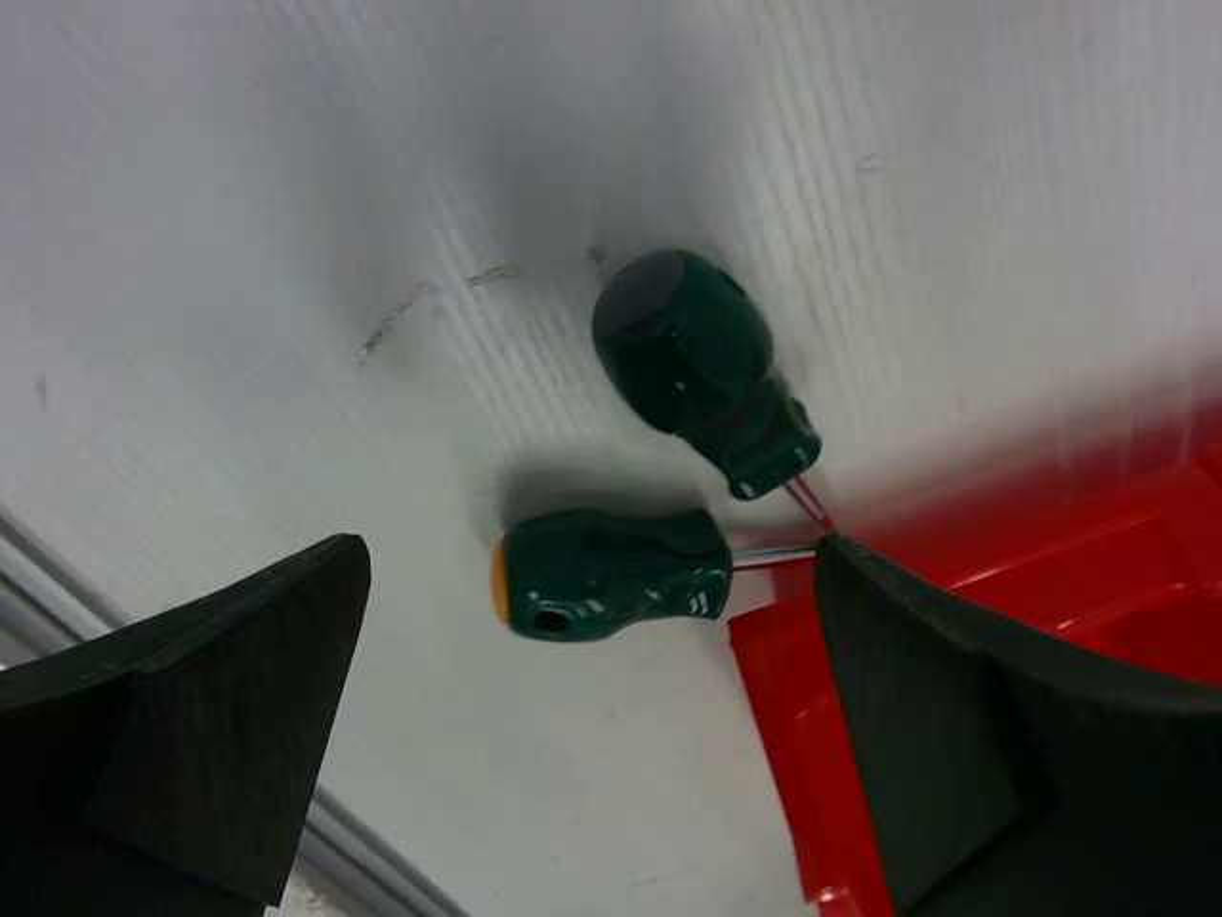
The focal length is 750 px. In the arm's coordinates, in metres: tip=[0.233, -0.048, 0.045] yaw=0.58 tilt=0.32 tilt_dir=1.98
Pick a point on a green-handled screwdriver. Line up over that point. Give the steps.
Green-handled screwdriver: pixel (579, 574)
Going straight down, the gripper lands at: (582, 435)
Error right in the picture ≈ -0.002 m
Error up in the picture ≈ -0.023 m
Picture right, in the arm's axes = (cos(yaw), sin(yaw)) = (cos(0.58), sin(0.58)) = (0.836, 0.548)
Picture up, in the arm's axes = (-sin(yaw), cos(yaw)) = (-0.548, 0.836)
Move = error right × picture right + error up × picture up = -0.002 × (0.836, 0.548) + (-0.023) × (-0.548, 0.836) = (0.011, -0.020) m
Goal = tip + move = (0.233, -0.048) + (0.011, -0.020) = (0.244, -0.068) m
Distance to move = √(0.011² + (-0.020)²) = 0.023 m
Lined up already (within 0.02 m)? 0.023 ≥ 0.02, so no
